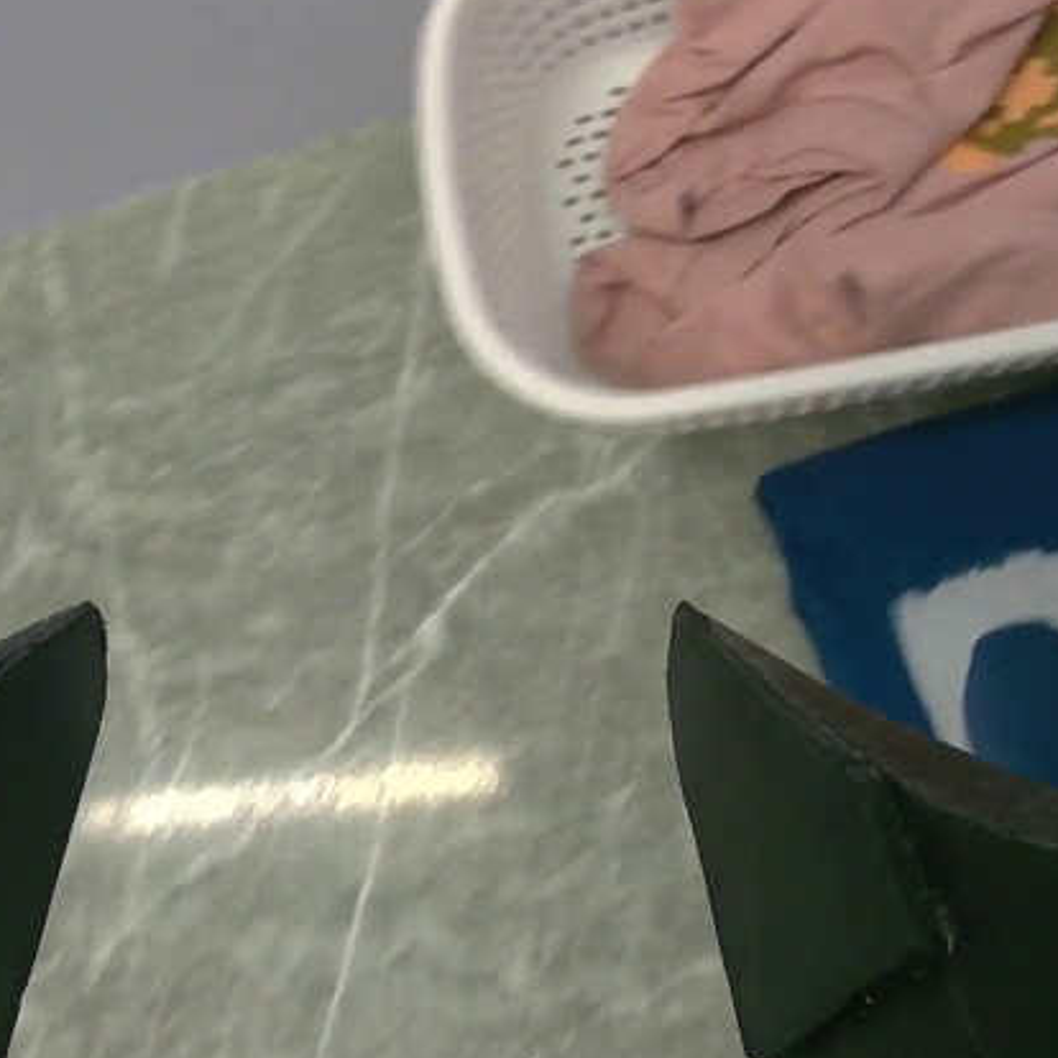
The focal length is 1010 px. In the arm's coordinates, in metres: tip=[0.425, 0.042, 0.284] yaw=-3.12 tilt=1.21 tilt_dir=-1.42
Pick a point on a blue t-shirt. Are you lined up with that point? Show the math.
Blue t-shirt: at (1000, 566)
Where the gripper would land if lowered vertically: (630, 763)
Gap right in the picture ≈ 0.135 m
Gap up in the picture ≈ 0.062 m
Picture right, in the arm's axes = (cos(yaw), sin(yaw)) = (cos(-3.12), sin(-3.12)) = (-1.000, -0.022)
Picture up, in the arm's axes = (-sin(yaw), cos(yaw)) = (0.022, -1.000)
Move = gap right * picture right + gap up * picture up = 0.135 * (-1.000, -0.022) + 0.062 * (0.022, -1.000) = (-0.134, -0.065) m
New position = tip + move = (0.425, 0.042) + (-0.134, -0.065) = (0.291, -0.023) m
Distance to move = sqrt((-0.134)^2 + (-0.065)^2) = 0.149 m
Lined up (within 0.02 m)? 0.149 >= 0.02, so no
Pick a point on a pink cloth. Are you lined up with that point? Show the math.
Pink cloth: at (808, 223)
Where the gripper would land if lowered vertically: (630, 763)
Gap right in the picture ≈ 0.086 m
Gap up in the picture ≈ 0.201 m
Picture right, in the arm's axes = (cos(yaw), sin(yaw)) = (cos(-3.12), sin(-3.12)) = (-1.000, -0.022)
Picture up, in the arm's axes = (-sin(yaw), cos(yaw)) = (0.022, -1.000)
Move = gap right * picture right + gap up * picture up = 0.086 * (-1.000, -0.022) + 0.201 * (0.022, -1.000) = (-0.082, -0.203) m
New position = tip + move = (0.425, 0.042) + (-0.082, -0.203) = (0.343, -0.161) m
Distance to move = sqrt((-0.082)^2 + (-0.203)^2) = 0.219 m
Lined up (within 0.02 m)? 0.219 >= 0.02, so no
